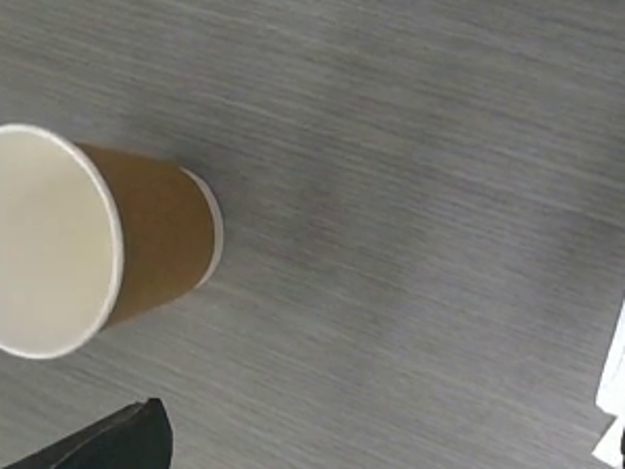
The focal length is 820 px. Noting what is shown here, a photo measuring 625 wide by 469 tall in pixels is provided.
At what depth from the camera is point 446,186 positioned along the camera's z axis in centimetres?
34.2

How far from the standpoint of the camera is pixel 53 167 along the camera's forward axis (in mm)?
316

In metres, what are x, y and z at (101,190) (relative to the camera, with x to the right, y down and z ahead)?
(-0.074, -0.015, 0.305)

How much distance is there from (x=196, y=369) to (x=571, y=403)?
0.181m

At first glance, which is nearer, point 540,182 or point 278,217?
point 540,182

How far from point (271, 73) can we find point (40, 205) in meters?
0.116

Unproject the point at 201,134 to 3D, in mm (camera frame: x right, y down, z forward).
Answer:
(-50, -45, 393)

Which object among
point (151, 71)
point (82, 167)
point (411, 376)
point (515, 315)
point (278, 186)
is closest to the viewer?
point (82, 167)

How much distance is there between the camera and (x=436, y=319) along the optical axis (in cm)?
34.7

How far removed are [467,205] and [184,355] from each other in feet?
0.527

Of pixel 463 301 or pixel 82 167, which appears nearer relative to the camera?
pixel 82 167

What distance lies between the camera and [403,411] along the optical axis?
14.03 inches

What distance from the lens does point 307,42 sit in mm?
367

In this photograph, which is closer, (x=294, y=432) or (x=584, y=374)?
(x=584, y=374)

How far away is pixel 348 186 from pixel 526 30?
0.098 m

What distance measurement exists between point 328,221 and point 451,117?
71 millimetres

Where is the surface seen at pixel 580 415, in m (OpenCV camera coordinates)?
(0.110, 0.075, 0.322)

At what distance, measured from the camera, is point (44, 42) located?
42.9 cm

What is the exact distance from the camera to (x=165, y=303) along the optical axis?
0.373 meters

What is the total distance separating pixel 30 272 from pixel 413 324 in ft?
0.510

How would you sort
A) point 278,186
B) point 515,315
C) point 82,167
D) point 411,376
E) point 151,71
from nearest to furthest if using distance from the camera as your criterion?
point 82,167 → point 515,315 → point 411,376 → point 278,186 → point 151,71

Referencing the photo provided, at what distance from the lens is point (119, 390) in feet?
1.393

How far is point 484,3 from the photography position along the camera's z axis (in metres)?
0.331
